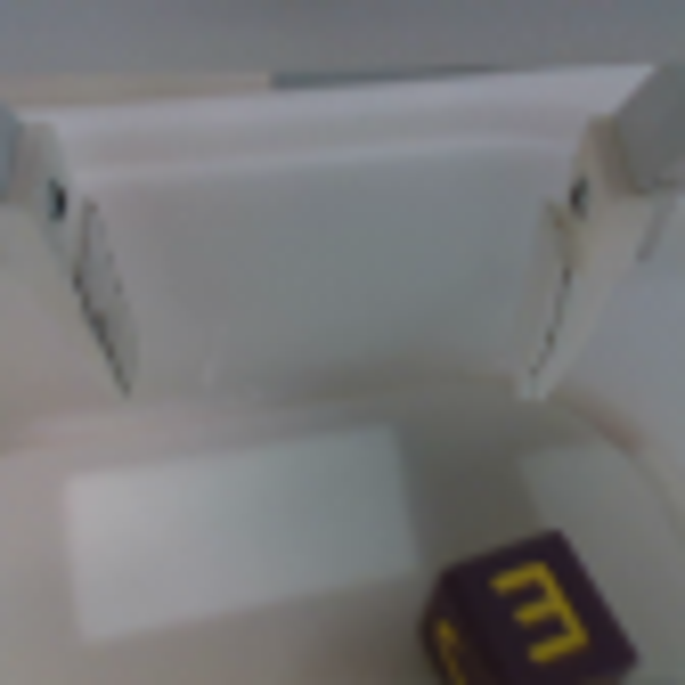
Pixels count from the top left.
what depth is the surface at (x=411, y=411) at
275 millimetres
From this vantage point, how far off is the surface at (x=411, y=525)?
249 millimetres
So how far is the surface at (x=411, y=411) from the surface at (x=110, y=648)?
112 millimetres
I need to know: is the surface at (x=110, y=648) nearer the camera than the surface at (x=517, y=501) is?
yes
